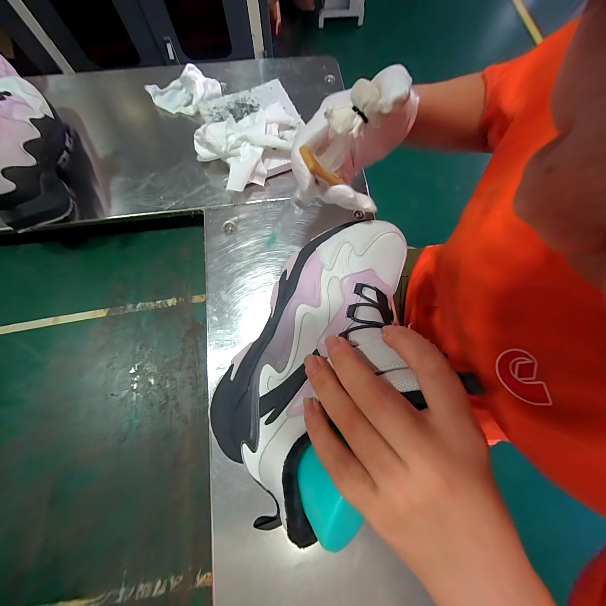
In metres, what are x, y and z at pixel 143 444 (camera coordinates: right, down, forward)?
(-0.191, 0.170, 0.309)

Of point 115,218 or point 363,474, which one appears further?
point 115,218

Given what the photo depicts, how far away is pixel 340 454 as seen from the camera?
13.4 centimetres

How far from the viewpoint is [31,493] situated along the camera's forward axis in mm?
291

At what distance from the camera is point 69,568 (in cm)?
27.0

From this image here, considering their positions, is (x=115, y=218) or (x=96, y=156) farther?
(x=96, y=156)

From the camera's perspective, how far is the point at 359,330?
195 millimetres

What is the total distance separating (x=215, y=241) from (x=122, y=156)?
0.214 metres

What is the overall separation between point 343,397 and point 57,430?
374 mm

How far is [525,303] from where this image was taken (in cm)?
19.7

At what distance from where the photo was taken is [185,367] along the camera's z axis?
334 millimetres

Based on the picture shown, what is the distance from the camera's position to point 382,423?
13.2 centimetres

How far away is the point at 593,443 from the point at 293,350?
19.8 centimetres

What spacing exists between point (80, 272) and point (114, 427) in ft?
0.736

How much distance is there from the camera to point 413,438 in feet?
0.417

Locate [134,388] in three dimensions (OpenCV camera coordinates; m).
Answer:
(-0.213, 0.108, 0.325)

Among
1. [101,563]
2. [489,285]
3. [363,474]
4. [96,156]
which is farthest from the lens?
[96,156]

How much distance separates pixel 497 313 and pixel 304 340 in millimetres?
167

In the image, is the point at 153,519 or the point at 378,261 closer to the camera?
the point at 378,261

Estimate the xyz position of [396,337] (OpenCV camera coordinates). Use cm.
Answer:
(5.6, 2.0, 15.4)

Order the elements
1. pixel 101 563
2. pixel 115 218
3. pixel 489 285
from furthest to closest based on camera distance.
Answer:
pixel 115 218
pixel 101 563
pixel 489 285

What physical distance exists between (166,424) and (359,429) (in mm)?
279

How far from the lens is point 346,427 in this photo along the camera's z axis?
0.137 meters
